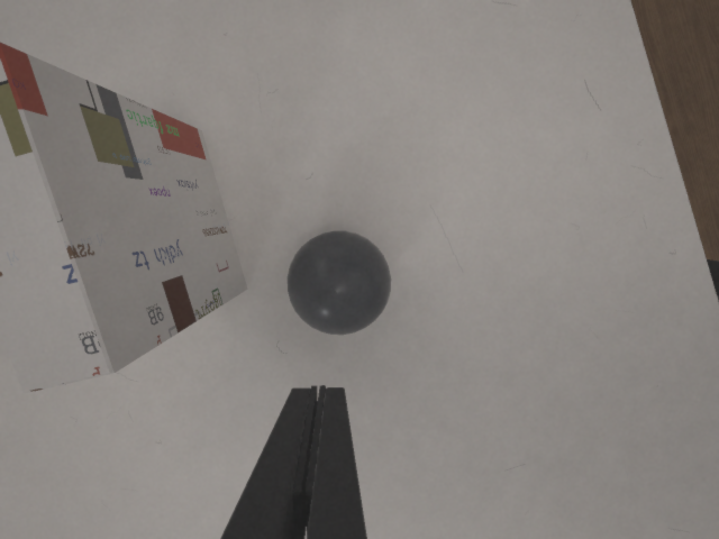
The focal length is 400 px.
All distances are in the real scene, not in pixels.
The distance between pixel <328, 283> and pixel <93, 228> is 10 centimetres.
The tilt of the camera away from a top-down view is 9°.
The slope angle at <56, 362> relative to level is 0°.
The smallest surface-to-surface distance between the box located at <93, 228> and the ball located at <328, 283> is 3 centimetres.
